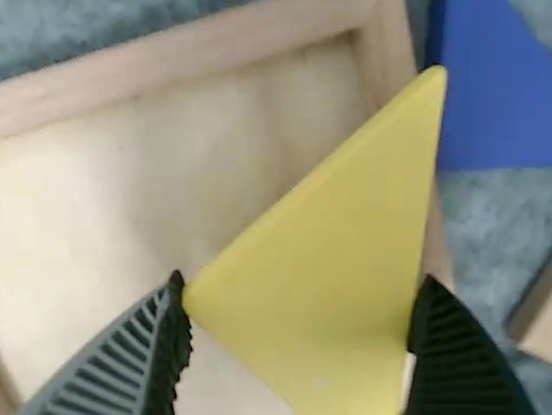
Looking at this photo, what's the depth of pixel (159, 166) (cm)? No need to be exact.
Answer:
12
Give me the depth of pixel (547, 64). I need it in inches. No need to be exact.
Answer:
5
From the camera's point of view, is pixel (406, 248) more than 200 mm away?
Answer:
No.
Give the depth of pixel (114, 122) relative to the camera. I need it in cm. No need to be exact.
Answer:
11
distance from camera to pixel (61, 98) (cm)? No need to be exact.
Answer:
11
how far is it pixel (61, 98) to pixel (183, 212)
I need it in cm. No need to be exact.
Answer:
4
